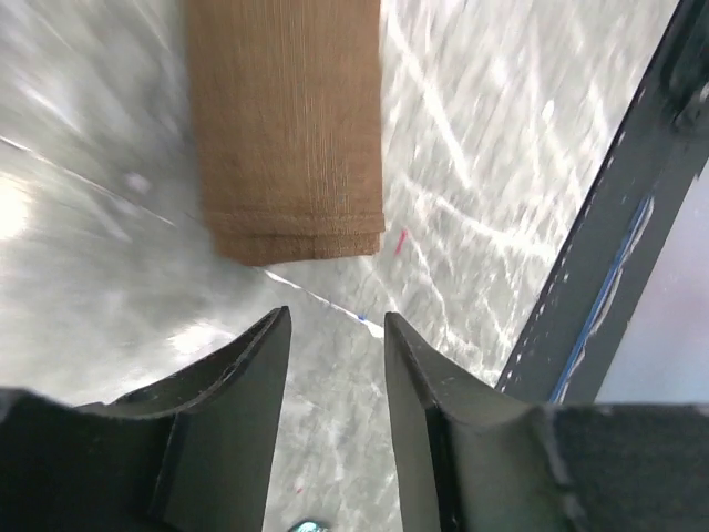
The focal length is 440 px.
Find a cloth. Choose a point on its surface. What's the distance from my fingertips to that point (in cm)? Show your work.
Where the fingertips would meet: at (335, 320), depth ~ 14.9 cm
Cloth: at (286, 71), depth ~ 15.7 cm
Ahead = object depth - fingertip depth = 15.7 - 14.9 = 0.8 cm
Right of the fingertips ~ -1.8 cm
Down from the fingertips ~ -8.9 cm
Total distance = sqrt(ahead**2 + right**2 + down**2) = sqrt(0.8**2 + (-1.8)**2 + (-8.9)**2) = 9.1 cm
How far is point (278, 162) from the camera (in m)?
0.16
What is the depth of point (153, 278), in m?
0.18
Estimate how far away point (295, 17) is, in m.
0.15
